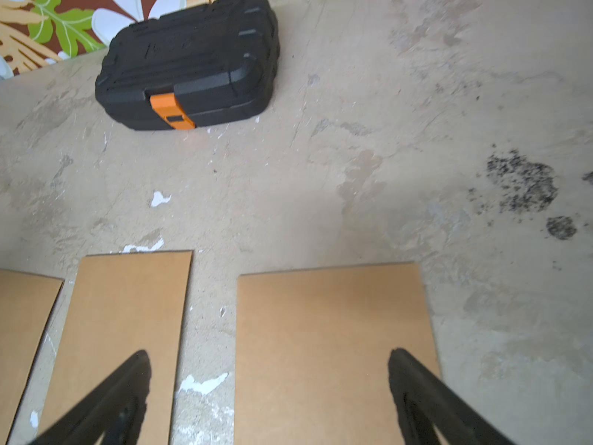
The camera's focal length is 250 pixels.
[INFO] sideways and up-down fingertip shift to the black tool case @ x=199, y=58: Left: 8.6 centimetres, up: 11.8 centimetres
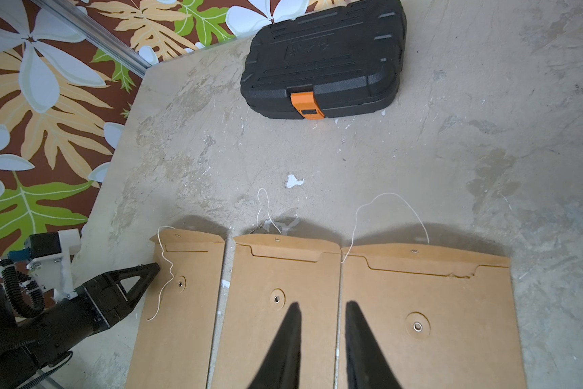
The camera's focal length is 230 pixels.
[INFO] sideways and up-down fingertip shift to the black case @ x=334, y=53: Right: 1.6 centimetres, up: 9.8 centimetres
